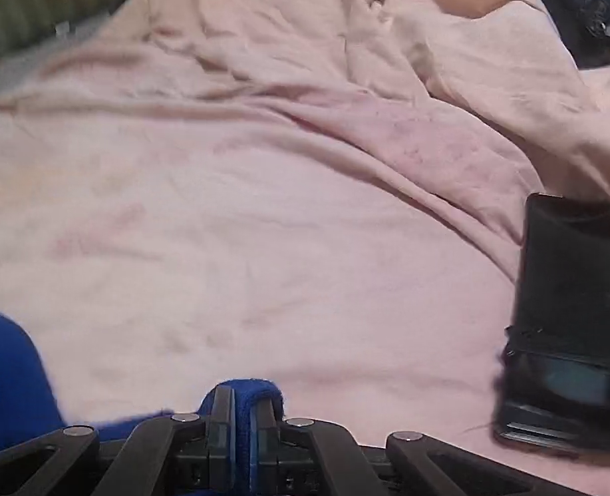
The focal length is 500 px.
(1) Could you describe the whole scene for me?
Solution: A rumpled, pale pink cloth covers most of the view, with folds gathered toward the back. A glossy black rectangular object lies on it at the right. In front, dark gripper jaws are closed around some blue fabric, and more blue fabric shows at the left.
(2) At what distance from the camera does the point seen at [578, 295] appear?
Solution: 224 millimetres
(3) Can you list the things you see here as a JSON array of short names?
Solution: ["pale pink cloth", "black flat rectangular object", "blue fabric", "dark gripper jaws"]
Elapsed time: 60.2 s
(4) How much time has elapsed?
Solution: The elapsed time is 60.2 seconds.
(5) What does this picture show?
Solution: A gripper holds a bit of blue fabric over a wrinkled pale pink cloth, with a flat black object lying off to the right.
